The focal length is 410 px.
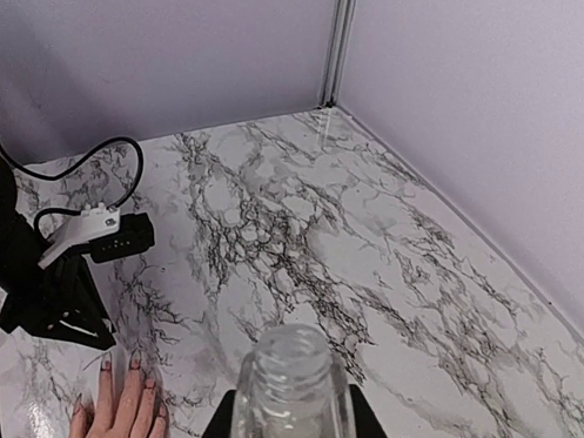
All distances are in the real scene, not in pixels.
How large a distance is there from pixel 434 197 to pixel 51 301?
1.965ft

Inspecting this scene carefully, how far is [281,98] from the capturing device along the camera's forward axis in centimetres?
87.8

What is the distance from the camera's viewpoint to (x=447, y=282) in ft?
1.748

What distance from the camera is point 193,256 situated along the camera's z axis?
51.9cm

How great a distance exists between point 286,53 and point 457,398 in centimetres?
71.3

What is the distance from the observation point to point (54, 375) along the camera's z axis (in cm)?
36.4

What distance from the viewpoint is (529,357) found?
44.6 centimetres

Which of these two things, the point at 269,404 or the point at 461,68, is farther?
the point at 461,68

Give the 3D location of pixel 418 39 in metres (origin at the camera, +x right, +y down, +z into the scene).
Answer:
(0.228, -0.319, 0.651)

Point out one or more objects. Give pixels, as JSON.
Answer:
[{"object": "clear bottle", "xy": [294, 410]}]

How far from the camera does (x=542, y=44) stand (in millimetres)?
450

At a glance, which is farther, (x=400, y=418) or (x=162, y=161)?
(x=162, y=161)

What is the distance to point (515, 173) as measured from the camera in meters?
0.552

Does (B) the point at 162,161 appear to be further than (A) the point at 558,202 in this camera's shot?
Yes

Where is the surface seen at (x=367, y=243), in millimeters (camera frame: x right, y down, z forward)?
(107, 35, 572)

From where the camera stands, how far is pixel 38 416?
0.326 metres

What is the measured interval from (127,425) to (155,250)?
9.85 inches

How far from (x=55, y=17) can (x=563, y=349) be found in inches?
36.19
